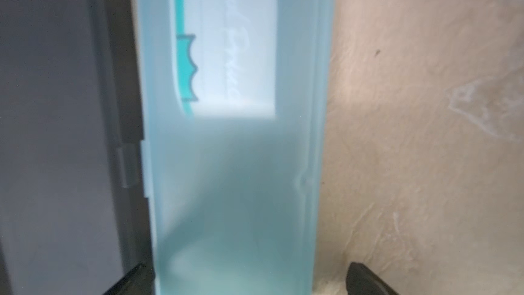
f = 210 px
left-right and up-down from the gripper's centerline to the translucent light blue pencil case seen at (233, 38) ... Left 0.007 m, up 0.092 m.
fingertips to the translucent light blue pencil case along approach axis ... 0.026 m.
